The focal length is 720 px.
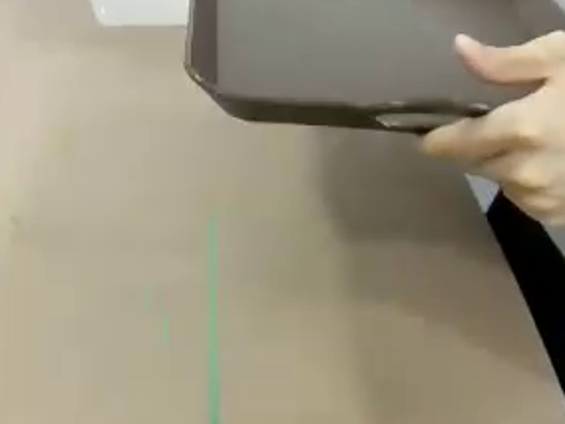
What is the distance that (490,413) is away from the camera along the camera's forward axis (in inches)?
17.96

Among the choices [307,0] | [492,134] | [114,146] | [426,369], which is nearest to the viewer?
[492,134]

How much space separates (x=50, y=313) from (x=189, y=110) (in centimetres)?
29.8

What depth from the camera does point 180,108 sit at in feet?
2.400

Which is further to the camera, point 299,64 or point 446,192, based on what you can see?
point 446,192

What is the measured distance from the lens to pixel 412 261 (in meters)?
0.567

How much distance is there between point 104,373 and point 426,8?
1.200 ft

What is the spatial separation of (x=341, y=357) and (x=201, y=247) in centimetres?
15.1

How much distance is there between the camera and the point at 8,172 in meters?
0.638

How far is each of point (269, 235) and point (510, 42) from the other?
247 millimetres

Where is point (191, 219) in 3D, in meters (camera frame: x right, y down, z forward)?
(-0.075, 0.006, 0.594)

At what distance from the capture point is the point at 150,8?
86.6cm

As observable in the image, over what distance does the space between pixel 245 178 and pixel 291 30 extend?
0.188m

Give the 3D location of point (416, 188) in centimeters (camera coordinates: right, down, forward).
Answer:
(12.3, -2.3, 64.6)

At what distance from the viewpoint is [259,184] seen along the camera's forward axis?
0.636m

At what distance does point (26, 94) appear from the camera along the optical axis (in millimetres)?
750

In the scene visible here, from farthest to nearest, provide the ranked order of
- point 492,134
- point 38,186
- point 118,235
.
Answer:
point 38,186 → point 118,235 → point 492,134

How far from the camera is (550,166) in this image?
1.103 ft

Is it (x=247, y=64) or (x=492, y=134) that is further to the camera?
(x=247, y=64)

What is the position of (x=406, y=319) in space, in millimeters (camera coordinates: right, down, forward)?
(93, 78, 519)

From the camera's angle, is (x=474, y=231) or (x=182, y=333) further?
(x=474, y=231)

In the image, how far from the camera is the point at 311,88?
0.426m

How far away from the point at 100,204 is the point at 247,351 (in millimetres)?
207
